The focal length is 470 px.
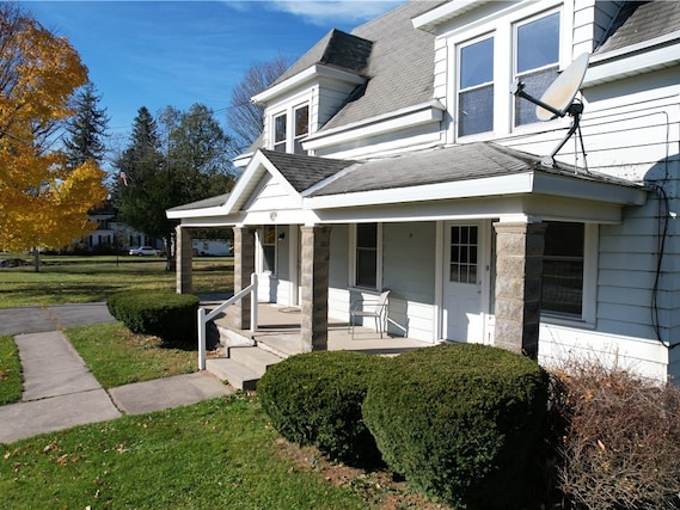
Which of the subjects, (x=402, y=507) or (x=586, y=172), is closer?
(x=402, y=507)

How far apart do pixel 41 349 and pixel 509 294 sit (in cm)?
936

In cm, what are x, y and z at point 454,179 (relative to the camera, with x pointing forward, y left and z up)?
(496, -122, 80)

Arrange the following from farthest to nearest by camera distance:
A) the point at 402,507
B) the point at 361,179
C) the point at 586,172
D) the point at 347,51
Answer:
the point at 347,51
the point at 361,179
the point at 586,172
the point at 402,507

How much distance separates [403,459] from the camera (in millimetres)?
3804

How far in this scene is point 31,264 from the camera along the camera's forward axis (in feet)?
114

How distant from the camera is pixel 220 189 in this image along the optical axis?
30572 mm

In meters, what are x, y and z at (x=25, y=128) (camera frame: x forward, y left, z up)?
(15.79, 10.50, 4.24)

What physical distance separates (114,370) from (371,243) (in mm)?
5253

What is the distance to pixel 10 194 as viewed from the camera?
14.5 meters

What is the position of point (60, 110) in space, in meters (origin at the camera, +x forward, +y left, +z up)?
(15.92, 9.42, 4.88)

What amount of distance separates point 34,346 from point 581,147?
10707 mm

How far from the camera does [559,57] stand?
623 cm

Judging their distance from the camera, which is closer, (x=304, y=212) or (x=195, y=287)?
(x=304, y=212)

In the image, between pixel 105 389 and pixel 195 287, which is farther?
pixel 195 287

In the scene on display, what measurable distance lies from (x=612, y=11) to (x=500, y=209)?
3684 millimetres

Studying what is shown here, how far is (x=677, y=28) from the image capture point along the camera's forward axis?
529cm

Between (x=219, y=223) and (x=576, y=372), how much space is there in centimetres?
793

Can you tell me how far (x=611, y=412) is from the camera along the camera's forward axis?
364 cm

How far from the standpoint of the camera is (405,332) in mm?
8622

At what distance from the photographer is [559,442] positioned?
12.4 ft

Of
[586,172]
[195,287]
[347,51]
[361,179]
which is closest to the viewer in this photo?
[586,172]

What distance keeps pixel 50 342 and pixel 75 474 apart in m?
6.73
